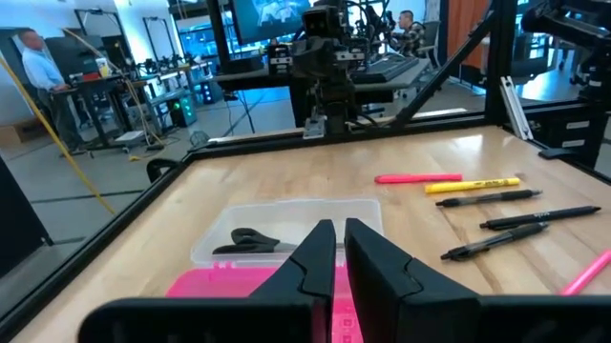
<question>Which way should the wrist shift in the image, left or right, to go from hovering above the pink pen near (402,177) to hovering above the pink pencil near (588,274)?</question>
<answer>right</answer>
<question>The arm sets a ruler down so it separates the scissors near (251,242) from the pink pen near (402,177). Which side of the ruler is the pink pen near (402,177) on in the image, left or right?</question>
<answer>right</answer>
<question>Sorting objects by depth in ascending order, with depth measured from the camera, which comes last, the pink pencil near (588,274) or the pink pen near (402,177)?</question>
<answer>the pink pen</answer>
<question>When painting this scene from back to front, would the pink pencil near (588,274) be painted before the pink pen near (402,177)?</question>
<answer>no</answer>
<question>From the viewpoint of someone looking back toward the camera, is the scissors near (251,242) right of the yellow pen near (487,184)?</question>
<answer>yes</answer>
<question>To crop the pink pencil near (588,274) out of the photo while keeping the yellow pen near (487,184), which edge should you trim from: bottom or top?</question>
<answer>bottom</answer>
